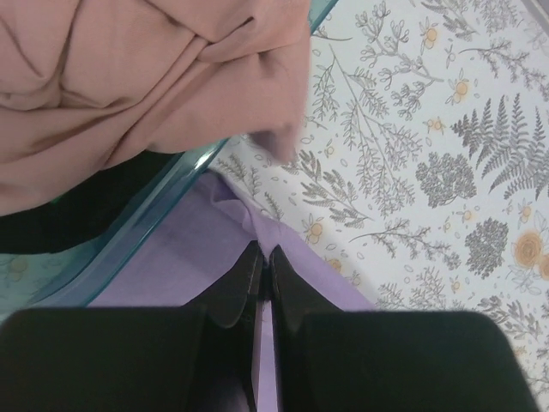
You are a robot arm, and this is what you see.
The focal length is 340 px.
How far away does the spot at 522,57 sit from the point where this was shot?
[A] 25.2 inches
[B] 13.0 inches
[B] 13.0 inches
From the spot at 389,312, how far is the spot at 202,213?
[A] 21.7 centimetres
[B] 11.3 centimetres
[A] 21.7 centimetres
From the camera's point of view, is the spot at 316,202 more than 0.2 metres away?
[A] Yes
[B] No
[A] Yes
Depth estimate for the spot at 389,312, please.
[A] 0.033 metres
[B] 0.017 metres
[A] 0.033 metres
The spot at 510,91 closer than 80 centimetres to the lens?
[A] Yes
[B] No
[A] Yes
